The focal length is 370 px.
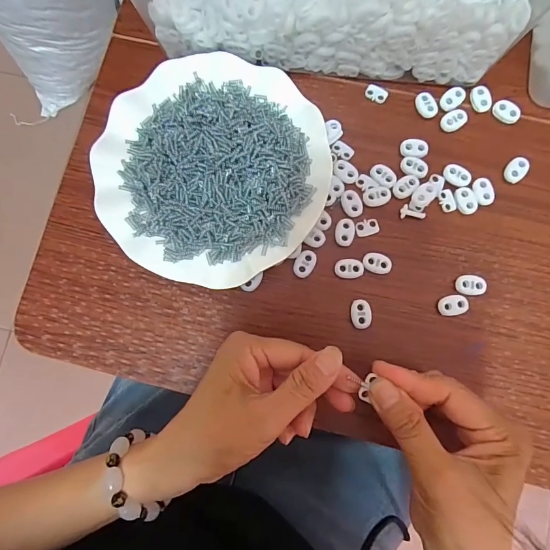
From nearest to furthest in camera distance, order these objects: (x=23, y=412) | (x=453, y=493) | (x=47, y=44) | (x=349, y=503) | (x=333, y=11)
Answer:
(x=453, y=493), (x=333, y=11), (x=349, y=503), (x=47, y=44), (x=23, y=412)

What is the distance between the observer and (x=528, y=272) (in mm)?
299

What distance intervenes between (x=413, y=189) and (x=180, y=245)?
0.194 metres

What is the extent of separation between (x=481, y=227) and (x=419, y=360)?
121 millimetres

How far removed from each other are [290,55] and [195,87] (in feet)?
0.273

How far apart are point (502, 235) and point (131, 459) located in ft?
1.043

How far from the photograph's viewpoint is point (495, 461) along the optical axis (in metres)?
0.204

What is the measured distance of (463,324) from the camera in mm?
293

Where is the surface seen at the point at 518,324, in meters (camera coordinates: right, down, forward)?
(0.192, 0.039, 0.294)

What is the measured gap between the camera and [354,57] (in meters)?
0.304

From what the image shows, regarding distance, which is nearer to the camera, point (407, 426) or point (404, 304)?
point (407, 426)

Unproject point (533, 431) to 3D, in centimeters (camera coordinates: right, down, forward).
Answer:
(19.5, 11.8, 28.2)

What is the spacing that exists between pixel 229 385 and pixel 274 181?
6.21 inches

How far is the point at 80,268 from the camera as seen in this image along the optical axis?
0.314 m

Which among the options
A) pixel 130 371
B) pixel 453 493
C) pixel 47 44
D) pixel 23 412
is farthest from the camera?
pixel 23 412

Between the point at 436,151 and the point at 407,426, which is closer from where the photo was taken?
the point at 407,426

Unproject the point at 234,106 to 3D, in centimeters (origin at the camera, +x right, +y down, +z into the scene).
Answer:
(-3.2, -13.4, 29.6)

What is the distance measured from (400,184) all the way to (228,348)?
0.194m

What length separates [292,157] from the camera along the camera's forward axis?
29.1 cm

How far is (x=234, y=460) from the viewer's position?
20.5 centimetres

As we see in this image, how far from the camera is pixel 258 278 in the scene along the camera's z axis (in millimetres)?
301

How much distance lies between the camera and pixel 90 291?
312 millimetres
